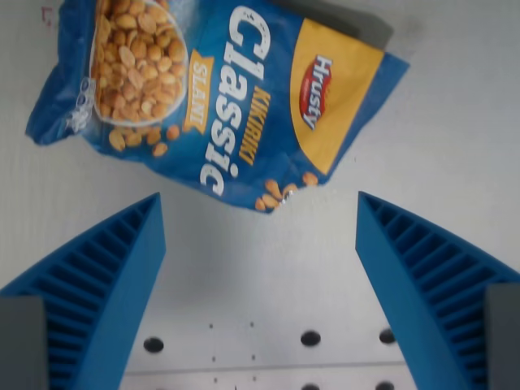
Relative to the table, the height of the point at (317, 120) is 3.2 cm.
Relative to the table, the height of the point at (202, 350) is 0.0 cm.
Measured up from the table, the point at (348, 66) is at 3.1 cm.
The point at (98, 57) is 1.9 cm above the table.
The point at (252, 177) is 2.7 cm above the table.
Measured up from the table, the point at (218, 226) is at 0.0 cm.
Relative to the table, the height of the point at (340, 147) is 3.7 cm.
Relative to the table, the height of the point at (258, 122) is 2.1 cm.
